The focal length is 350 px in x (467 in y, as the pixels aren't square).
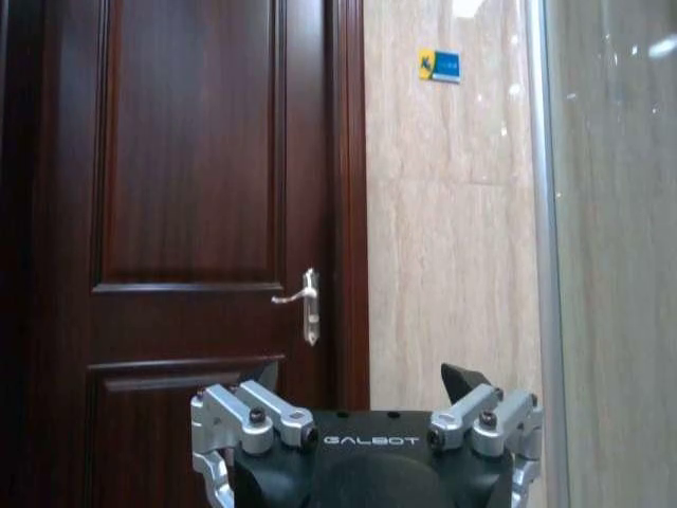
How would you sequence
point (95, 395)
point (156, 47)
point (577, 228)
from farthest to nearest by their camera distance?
point (577, 228), point (156, 47), point (95, 395)

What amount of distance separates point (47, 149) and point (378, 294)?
0.773 metres

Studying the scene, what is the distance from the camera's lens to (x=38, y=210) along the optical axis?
743mm

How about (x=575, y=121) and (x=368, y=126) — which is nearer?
(x=368, y=126)

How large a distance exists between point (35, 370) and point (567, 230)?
50.31 inches

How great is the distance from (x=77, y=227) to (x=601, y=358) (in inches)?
51.52

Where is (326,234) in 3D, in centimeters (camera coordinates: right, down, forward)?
(-4.4, -5.2, 89.1)

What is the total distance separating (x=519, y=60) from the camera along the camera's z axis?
37.87 inches

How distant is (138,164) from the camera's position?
2.639 feet

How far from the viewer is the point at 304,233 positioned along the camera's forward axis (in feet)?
2.912

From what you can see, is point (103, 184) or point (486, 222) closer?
point (103, 184)

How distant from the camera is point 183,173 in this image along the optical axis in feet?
2.718

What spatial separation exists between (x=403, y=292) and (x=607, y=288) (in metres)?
0.593

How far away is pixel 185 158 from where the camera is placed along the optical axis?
2.729ft

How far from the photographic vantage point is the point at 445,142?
891 millimetres

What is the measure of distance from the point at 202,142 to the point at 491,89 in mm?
760

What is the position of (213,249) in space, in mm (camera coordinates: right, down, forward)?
(-312, -22, 831)

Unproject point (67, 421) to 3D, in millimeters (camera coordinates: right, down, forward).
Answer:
(-581, 252, 730)

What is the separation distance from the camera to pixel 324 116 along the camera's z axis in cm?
92.0

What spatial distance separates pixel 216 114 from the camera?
85.8 cm

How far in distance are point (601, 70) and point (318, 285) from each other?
969mm

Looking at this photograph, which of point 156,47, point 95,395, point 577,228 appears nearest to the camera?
point 95,395
